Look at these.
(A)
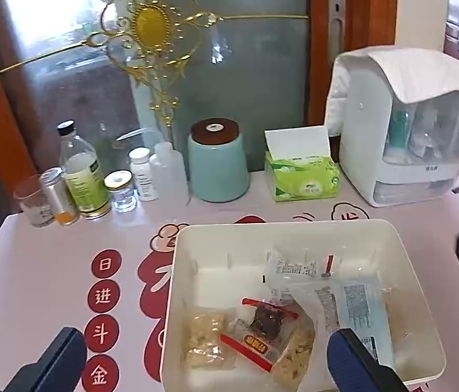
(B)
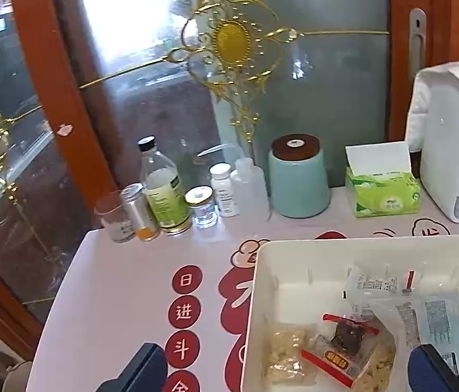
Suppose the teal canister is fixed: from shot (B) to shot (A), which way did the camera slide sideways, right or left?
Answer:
right
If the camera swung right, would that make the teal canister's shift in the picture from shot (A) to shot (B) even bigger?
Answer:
no
